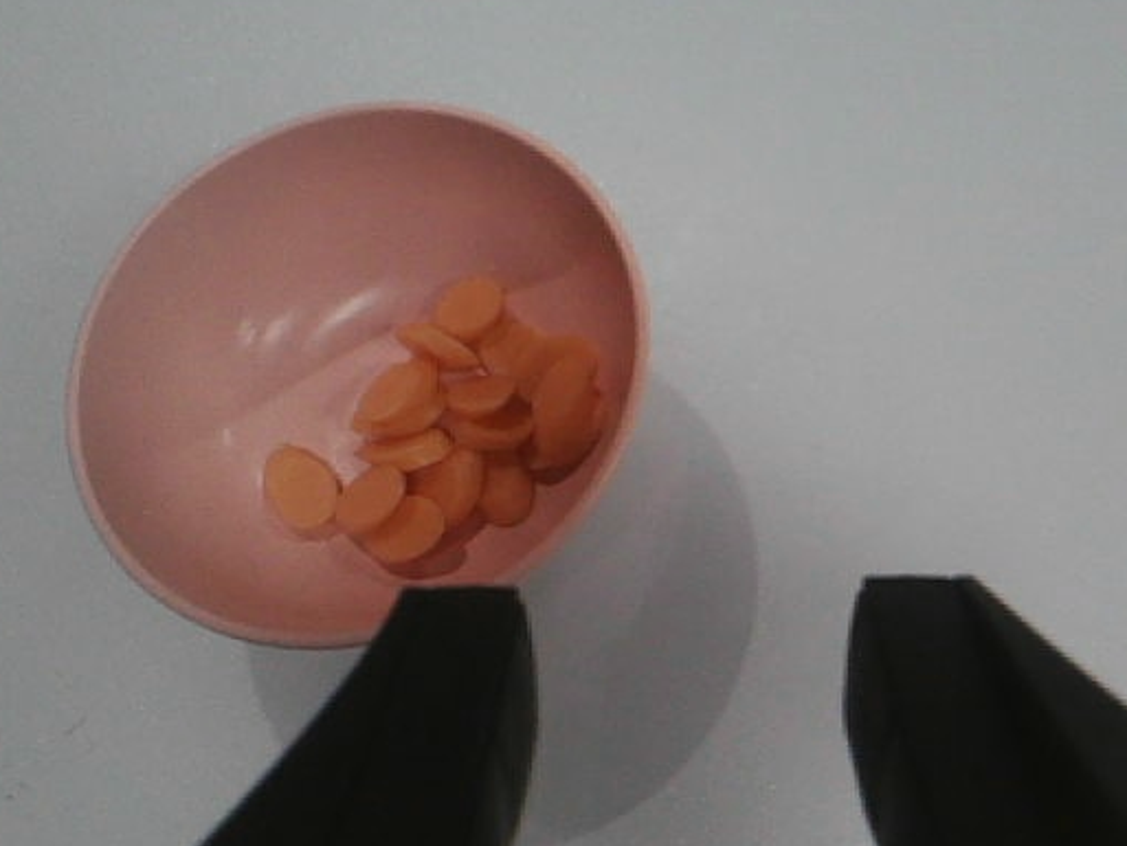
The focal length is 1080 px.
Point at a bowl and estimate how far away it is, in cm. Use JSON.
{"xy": [242, 315], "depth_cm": 29.6}
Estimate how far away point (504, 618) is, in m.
0.105
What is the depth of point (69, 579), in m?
0.300
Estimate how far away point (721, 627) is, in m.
0.279
